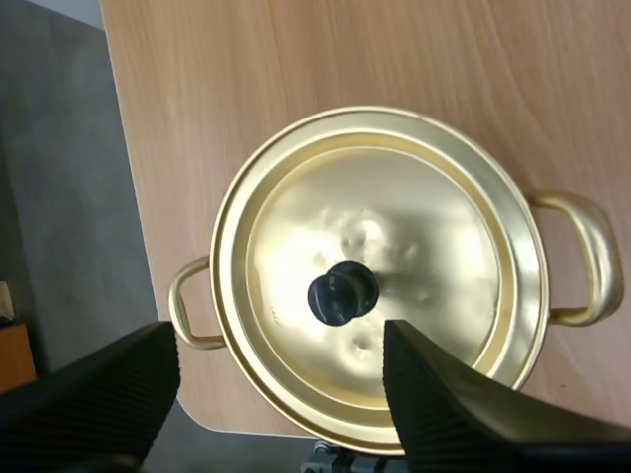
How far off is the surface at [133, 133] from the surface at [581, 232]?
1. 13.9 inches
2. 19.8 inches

1. 13.9 inches

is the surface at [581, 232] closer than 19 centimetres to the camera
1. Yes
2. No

1. Yes

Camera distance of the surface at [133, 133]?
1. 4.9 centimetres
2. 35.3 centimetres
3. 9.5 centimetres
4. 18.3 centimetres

2. 35.3 centimetres

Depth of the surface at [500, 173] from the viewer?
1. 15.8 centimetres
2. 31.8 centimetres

1. 15.8 centimetres

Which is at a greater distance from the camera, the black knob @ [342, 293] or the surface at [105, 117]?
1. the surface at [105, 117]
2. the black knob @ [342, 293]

1. the surface at [105, 117]

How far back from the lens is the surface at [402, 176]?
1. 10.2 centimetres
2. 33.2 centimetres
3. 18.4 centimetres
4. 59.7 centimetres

3. 18.4 centimetres

